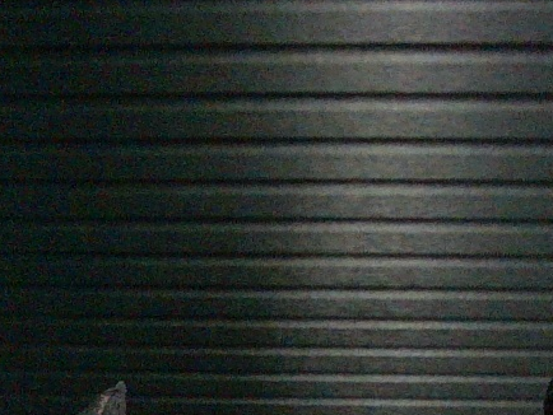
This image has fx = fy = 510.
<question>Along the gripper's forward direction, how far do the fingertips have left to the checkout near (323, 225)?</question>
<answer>191 mm</answer>
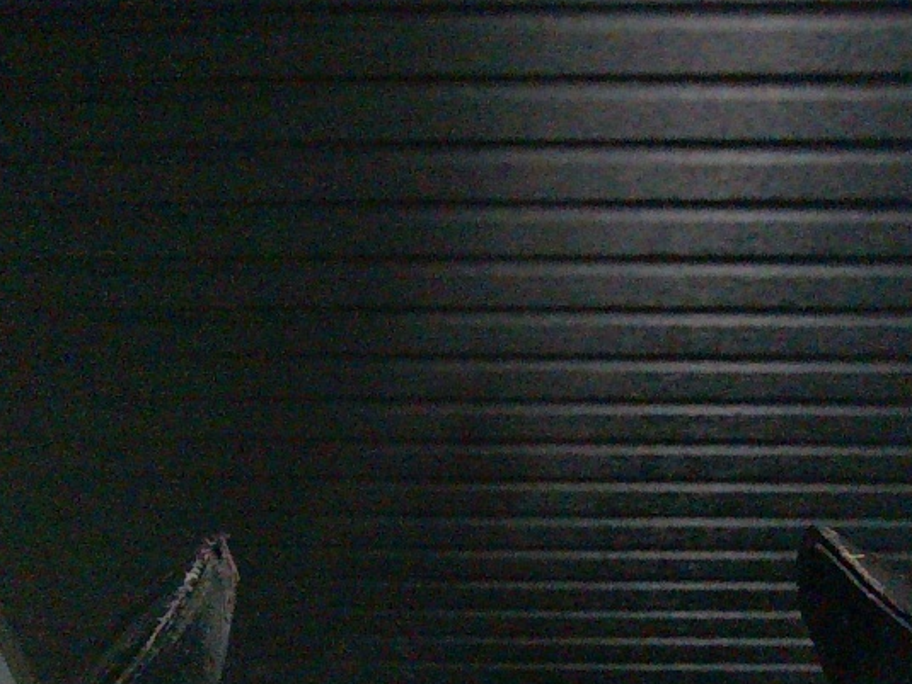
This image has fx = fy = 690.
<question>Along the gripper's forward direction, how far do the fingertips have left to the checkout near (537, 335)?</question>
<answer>198 mm</answer>
